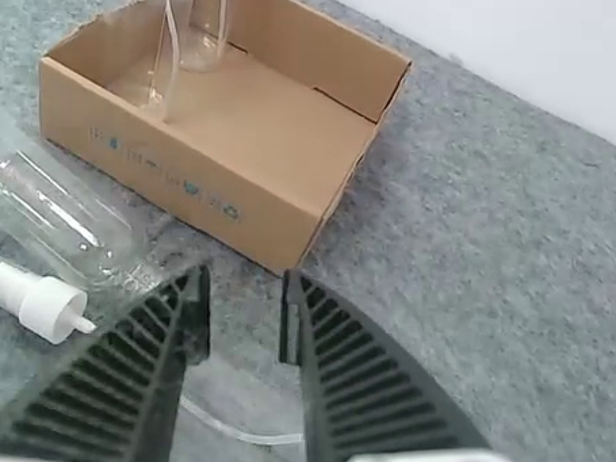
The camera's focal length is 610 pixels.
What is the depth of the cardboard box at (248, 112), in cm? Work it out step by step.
True span ~ 17.4 cm
Edge pixels: (91, 22), (352, 171)
Span in pixels = sqrt((352 - 91)**2 + (171 - 22)**2) = 301 px
Depth = focal length * true span / span in pixels = 610 * 17.4 / 301 = 35.3 cm
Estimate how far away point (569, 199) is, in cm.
42.4
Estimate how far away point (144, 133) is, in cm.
28.9
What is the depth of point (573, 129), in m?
0.490
